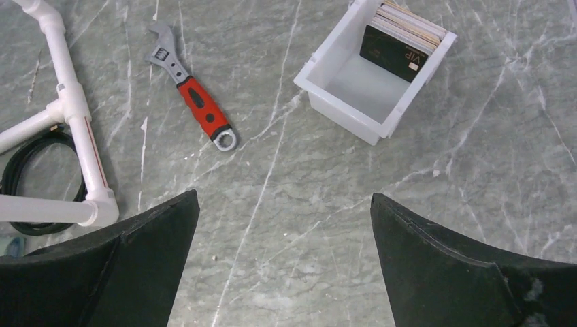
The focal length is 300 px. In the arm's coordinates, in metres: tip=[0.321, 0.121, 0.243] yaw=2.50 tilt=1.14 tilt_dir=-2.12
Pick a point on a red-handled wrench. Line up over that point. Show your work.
Red-handled wrench: at (205, 109)
Where the gripper would land: (326, 224)
Error right in the image ≈ -0.165 m
Error up in the image ≈ 0.160 m
Image right, in the arm's axes = (cos(yaw), sin(yaw)) = (cos(2.50), sin(2.50)) = (-0.801, 0.598)
Image up, in the arm's axes = (-sin(yaw), cos(yaw)) = (-0.598, -0.801)
Move = error right · image right + error up · image up = -0.165 · (-0.801, 0.598) + 0.160 · (-0.598, -0.801) = (0.036, -0.227) m
New position = tip + move = (0.321, 0.121) + (0.036, -0.227) = (0.357, -0.106) m
Length of the move = √(0.036² + (-0.227)²) = 0.230 m
Lined up to begin with (within 0.02 m)? 0.230 ≥ 0.02, so no
